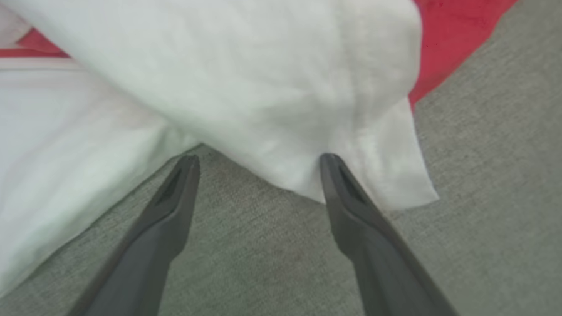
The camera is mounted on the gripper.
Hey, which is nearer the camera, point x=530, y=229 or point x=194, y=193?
point x=194, y=193
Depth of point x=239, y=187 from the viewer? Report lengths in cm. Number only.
11.9
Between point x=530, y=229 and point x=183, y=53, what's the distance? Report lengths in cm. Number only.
15.2
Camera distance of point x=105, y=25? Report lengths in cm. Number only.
7.6
